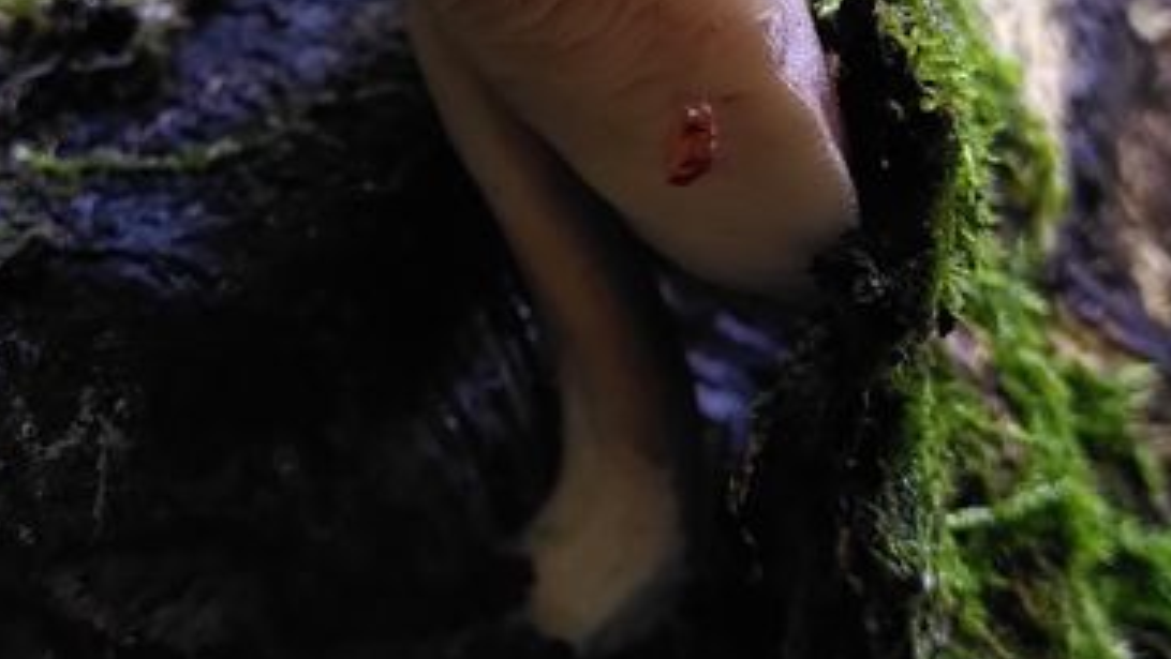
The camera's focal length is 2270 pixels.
Q1. Checking: how far is the mushroom stem from my camera right now in cm?
A1. 17.4 cm.

Q2. what depth is pixel <384, 188> at
Report lengths in cm.
A2. 17.6 cm.

Q3. So how far away from us is pixel <866, 242> in this picture in cm?
A3. 15.2 cm.

Q4. What distance separates pixel <30, 371> from the camera in cm?
A4. 15.9 cm.

Q5. Less than 28 cm from the camera: is that where pixel <300, 535> is?
A5. Yep.

